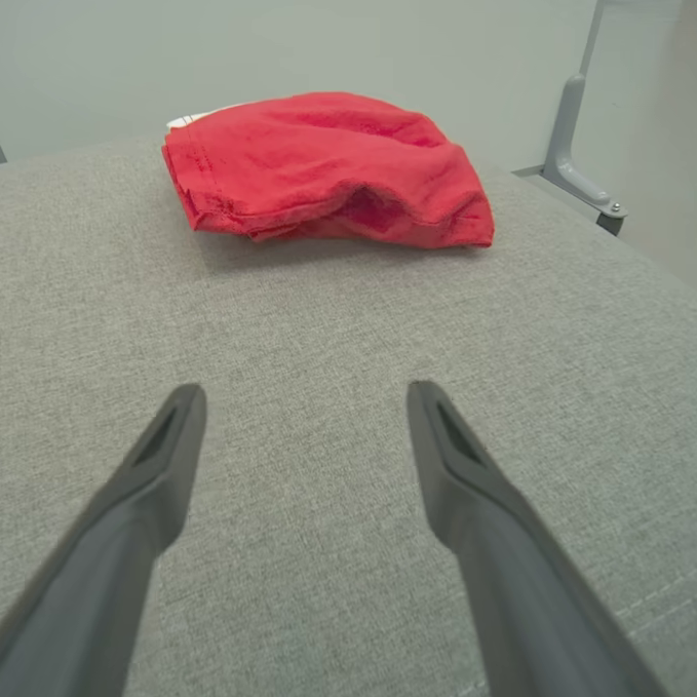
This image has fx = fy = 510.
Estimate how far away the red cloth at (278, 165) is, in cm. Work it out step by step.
Physical span ≈ 16.1 cm
Opposite edges: (166, 161), (476, 174)
Span in pixels = √((476 - 166)² + (174 - 161)²) = 310 px
Depth = focal length × physical span / span in pixels = 510 × 16.1 / 310 = 26.5 cm
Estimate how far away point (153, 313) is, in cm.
23.9
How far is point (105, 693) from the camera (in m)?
0.06
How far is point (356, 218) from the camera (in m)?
0.25
